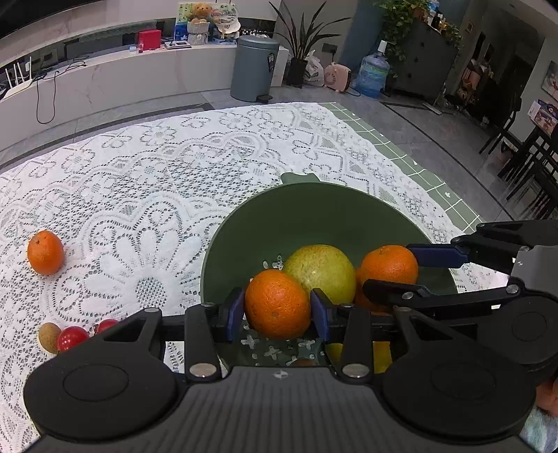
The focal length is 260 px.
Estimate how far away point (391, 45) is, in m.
1.835
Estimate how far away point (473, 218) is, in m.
0.401
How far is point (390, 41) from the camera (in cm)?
184.7
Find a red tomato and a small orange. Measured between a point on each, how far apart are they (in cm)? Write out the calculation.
Red tomato: at (72, 335), depth ≈ 14.1 cm
Small orange: at (276, 302), depth ≈ 13.3 cm
Difference in the image plane ≈ 16.4 cm
Depth difference = 14.1 - 13.3 = 0.8 cm
Distance = √(difference in the image plane² + depth difference²) = √(16.4² + 0.8²) = 16.4 cm
